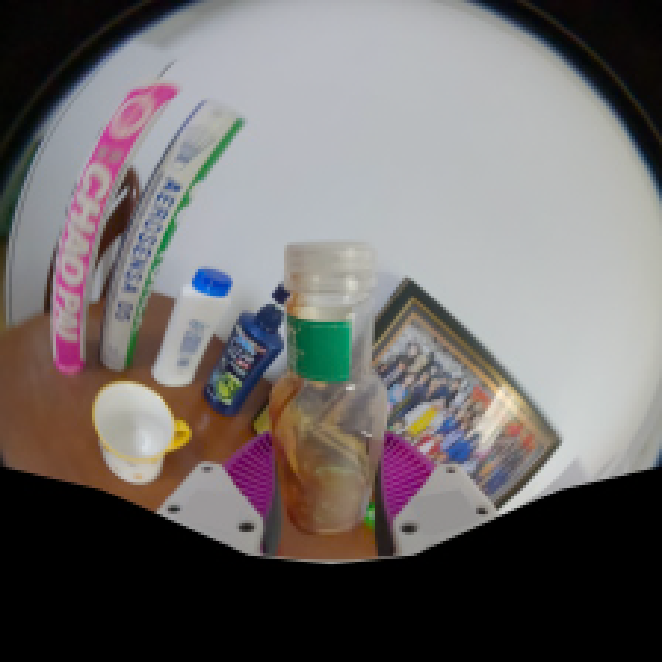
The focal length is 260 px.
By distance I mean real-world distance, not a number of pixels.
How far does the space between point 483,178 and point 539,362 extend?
16.40 inches

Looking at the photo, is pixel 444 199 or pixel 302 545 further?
pixel 444 199

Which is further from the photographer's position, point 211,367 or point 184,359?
point 211,367

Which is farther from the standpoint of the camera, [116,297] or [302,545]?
[302,545]

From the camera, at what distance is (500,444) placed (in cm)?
43.2

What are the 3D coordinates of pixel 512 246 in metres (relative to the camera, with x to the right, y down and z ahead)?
(0.362, -0.167, 0.404)

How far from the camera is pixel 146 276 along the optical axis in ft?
0.797

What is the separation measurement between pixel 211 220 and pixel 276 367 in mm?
356

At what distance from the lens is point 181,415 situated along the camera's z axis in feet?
1.064

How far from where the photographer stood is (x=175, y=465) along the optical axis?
0.828 feet

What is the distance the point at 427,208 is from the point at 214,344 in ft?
1.674

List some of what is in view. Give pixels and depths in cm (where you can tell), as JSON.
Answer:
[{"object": "blue cap", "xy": [211, 282], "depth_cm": 29.4}, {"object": "small white cup", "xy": [137, 435], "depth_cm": 21.8}, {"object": "brown wooden table", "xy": [60, 415]}, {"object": "clear plastic bottle", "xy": [329, 400]}, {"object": "dark blue bottle", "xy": [252, 347], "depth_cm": 33.1}]

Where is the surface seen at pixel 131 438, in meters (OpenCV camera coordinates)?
(-0.239, 0.130, 0.212)

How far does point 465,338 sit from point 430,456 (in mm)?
243

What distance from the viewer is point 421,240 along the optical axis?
17.17 inches

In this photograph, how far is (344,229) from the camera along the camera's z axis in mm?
453

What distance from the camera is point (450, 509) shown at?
6.4cm

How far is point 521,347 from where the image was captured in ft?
1.451
